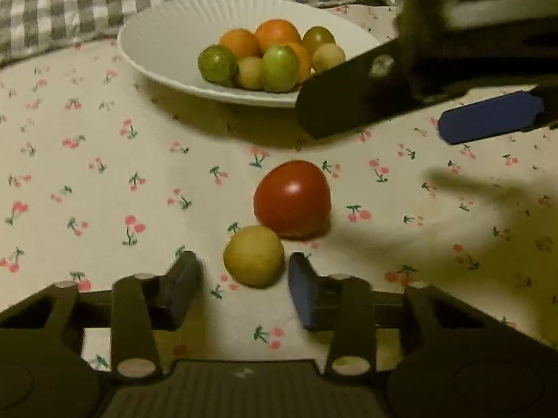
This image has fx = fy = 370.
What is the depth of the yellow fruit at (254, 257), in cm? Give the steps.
Physical size ≈ 2.8 cm
Edges: (241, 285), (269, 228)
Size in the image = sqrt((269 - 241)^2 + (285 - 228)^2) = 64 px
Depth = focal length * physical size / size in the image = 370 * 2.8 / 64 = 16.2 cm
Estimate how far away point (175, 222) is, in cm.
18.8
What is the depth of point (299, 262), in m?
0.130
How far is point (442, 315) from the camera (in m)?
0.077
